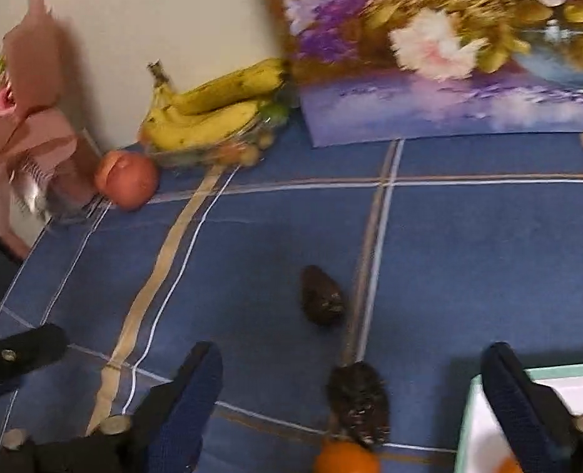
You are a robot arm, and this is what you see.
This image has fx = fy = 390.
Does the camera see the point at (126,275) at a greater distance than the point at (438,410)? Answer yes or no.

Yes

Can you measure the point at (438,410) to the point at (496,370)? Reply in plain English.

They're about 13.8 cm apart.

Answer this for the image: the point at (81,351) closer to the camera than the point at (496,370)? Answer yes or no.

No

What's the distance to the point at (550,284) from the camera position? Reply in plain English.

Roughly 21.2 cm.

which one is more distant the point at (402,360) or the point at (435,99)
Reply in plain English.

Looks like the point at (435,99).

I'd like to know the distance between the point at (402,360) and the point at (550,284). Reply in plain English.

That's roughly 11.4 cm.

